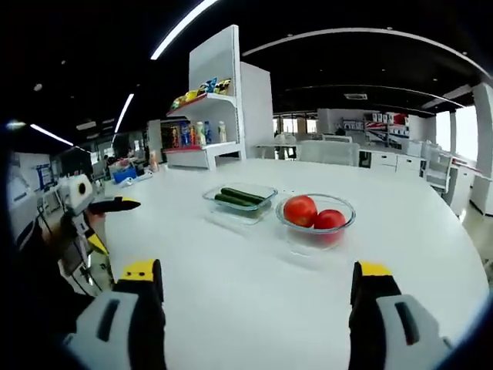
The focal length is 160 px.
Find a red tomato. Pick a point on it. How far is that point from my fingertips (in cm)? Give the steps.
Where the fingertips would meet: pixel (270, 251), depth ≈ 12.8 cm
Red tomato: pixel (300, 208), depth ≈ 32.9 cm
Forward = object depth - fingertip depth = 32.9 - 12.8 = 20.1 cm
Right of the fingertips ≈ 8.0 cm
Down from the fingertips ≈ -0.7 cm
Total distance = √(forward² + right² + down²) = √(20.1² + 8.0² + (-0.7)²) = 21.6 cm
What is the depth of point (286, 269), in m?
0.255
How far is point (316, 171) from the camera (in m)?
0.855
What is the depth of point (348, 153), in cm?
98.6
